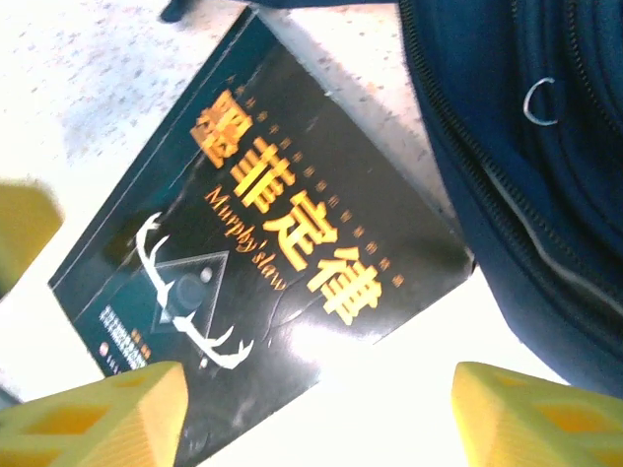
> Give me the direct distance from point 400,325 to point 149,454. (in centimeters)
11.1 centimeters
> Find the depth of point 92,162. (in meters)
0.233 meters
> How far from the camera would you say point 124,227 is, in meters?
0.221 meters
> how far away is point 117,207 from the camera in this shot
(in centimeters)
22.4 centimeters
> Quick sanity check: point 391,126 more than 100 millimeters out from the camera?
yes
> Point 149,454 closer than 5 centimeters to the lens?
no
